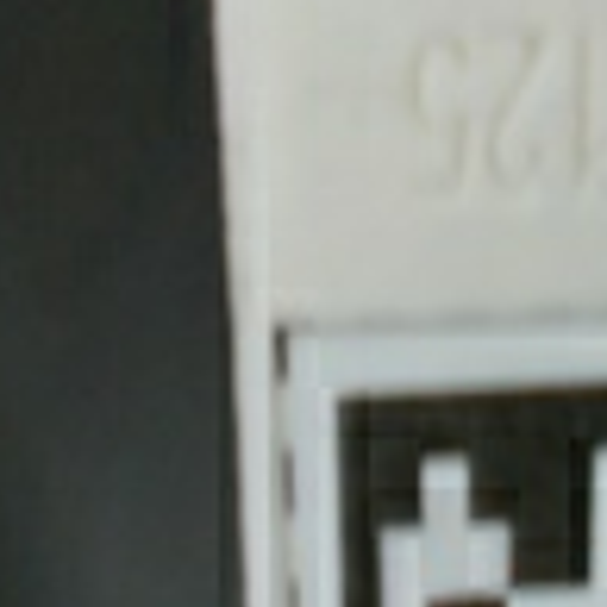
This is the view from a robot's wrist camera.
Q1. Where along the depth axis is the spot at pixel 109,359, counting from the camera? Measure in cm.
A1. 12.7

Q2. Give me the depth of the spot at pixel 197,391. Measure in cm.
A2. 12.6

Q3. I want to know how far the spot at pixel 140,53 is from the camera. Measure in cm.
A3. 11.8

